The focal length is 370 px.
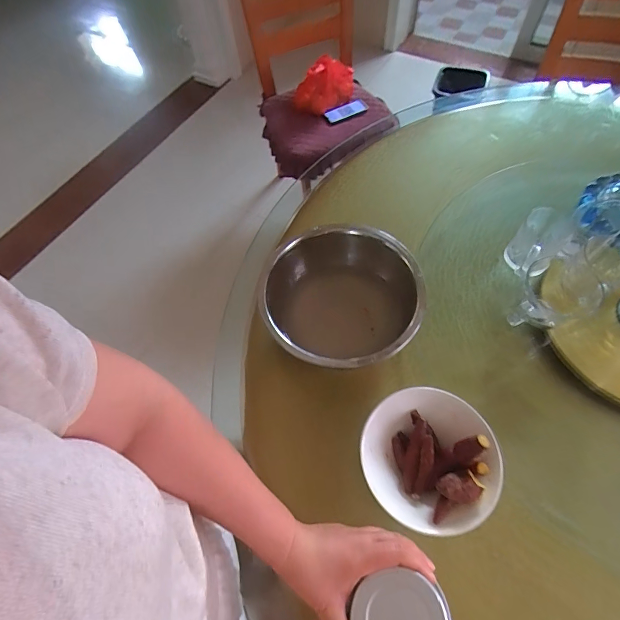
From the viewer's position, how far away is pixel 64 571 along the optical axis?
177mm

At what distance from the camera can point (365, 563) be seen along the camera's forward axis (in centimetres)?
35.5

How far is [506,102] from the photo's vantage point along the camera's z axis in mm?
889

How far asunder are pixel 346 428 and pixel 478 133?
74.6 centimetres

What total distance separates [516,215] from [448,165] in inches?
7.23

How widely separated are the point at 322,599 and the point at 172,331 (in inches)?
73.99

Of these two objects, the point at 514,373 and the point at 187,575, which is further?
the point at 514,373

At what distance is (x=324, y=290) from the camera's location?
667 mm

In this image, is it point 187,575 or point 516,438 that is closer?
point 187,575

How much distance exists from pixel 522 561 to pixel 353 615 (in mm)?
288

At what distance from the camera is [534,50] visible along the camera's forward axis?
2.179m

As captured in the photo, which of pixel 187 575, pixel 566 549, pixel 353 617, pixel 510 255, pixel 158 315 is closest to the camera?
pixel 187 575

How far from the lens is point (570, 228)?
0.611 meters

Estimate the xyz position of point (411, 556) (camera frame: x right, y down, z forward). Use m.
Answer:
(0.099, 0.241, 0.360)

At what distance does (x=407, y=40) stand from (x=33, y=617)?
9.382 ft

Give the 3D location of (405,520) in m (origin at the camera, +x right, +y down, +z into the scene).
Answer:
(0.118, 0.260, 0.454)

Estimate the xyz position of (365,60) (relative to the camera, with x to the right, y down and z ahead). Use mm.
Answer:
(323, -1448, 2128)

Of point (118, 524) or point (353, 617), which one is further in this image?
point (353, 617)

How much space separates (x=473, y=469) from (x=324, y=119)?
51.40 inches

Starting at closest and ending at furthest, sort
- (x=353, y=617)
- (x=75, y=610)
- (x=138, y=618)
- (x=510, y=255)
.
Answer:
(x=75, y=610) < (x=138, y=618) < (x=353, y=617) < (x=510, y=255)

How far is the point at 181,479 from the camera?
32.9cm

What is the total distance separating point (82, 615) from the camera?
177 millimetres

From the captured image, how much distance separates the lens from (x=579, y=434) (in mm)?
638
